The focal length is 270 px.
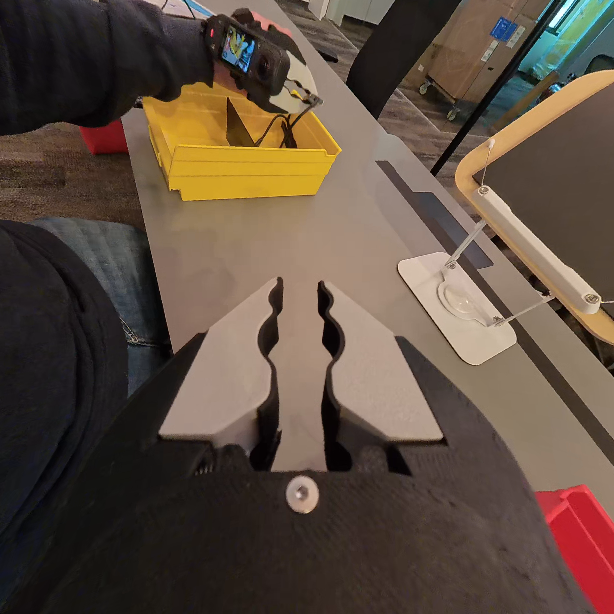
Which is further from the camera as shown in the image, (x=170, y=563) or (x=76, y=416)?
(x=76, y=416)

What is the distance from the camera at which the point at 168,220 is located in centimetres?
42.0

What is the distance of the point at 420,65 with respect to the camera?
3540 mm

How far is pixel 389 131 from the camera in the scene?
2605 millimetres

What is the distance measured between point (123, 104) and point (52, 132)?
5.357 feet

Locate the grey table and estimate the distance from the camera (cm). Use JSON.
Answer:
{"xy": [257, 237], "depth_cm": 45.9}

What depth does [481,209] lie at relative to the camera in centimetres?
40.5

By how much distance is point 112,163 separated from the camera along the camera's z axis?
1.394 meters

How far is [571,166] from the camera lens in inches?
14.48

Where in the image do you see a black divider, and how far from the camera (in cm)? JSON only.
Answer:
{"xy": [236, 129], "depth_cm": 51.6}

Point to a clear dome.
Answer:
(456,310)

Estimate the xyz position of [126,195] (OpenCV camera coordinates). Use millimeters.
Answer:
(-890, -547, 1314)

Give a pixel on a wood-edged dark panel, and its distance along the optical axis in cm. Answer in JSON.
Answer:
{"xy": [554, 160], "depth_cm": 37.6}

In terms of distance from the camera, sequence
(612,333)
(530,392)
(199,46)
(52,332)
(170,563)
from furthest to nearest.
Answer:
(530,392) → (199,46) → (612,333) → (52,332) → (170,563)

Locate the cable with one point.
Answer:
(285,132)

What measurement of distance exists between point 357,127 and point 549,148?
1.901ft

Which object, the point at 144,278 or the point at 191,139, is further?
the point at 191,139

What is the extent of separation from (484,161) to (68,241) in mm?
604

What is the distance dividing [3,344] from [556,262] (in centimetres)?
55.3

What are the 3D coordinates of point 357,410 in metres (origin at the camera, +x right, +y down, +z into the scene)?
(0.013, 0.027, 0.069)

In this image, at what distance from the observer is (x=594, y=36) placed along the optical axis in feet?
12.310

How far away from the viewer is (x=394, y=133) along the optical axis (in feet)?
8.630
